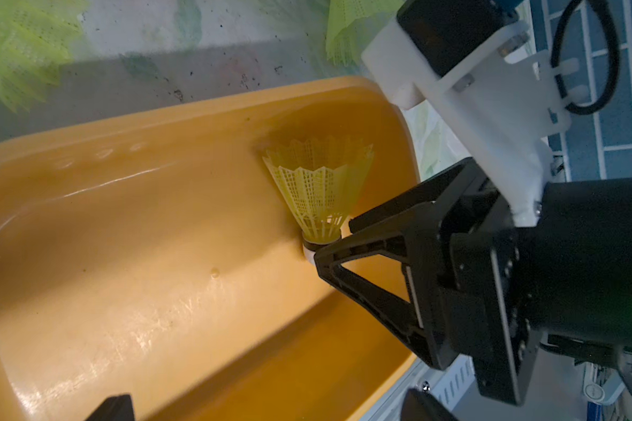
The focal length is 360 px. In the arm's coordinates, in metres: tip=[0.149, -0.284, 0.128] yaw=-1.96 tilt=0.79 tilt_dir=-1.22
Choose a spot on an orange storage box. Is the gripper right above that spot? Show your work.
Orange storage box: at (94, 265)
Going straight down, the gripper lands at: (136, 301)
Gap right in the image ≈ -0.020 m
Gap up in the image ≈ 0.019 m
Image right, in the arm's axes = (cos(yaw), sin(yaw)) = (cos(-1.96), sin(-1.96)) = (-0.379, -0.925)
Image up, in the arm's axes = (-sin(yaw), cos(yaw)) = (0.925, -0.379)
Move = gap right * image right + gap up * image up = -0.020 * (-0.379, -0.925) + 0.019 * (0.925, -0.379) = (0.025, 0.011) m
Goal = tip + move = (0.149, -0.284) + (0.025, 0.011) = (0.174, -0.273) m
Length of the move = sqrt(0.025^2 + 0.011^2) = 0.027 m
Lined up (within 0.02 m)? 0.027 >= 0.02, so no
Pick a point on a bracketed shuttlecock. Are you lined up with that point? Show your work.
Bracketed shuttlecock: at (365, 0)
Going straight down, the gripper lands at: (136, 301)
Gap right in the image ≈ 0.134 m
Gap up in the image ≈ 0.173 m
Image right, in the arm's axes = (cos(yaw), sin(yaw)) = (cos(-1.96), sin(-1.96)) = (-0.379, -0.925)
Image up, in the arm's axes = (-sin(yaw), cos(yaw)) = (0.925, -0.379)
Move = gap right * image right + gap up * image up = 0.134 * (-0.379, -0.925) + 0.173 * (0.925, -0.379) = (0.109, -0.190) m
Goal = tip + move = (0.149, -0.284) + (0.109, -0.190) = (0.258, -0.474) m
Length of the move = sqrt(0.109^2 + (-0.190)^2) = 0.219 m
Lined up (within 0.02 m)? 0.219 >= 0.02, so no
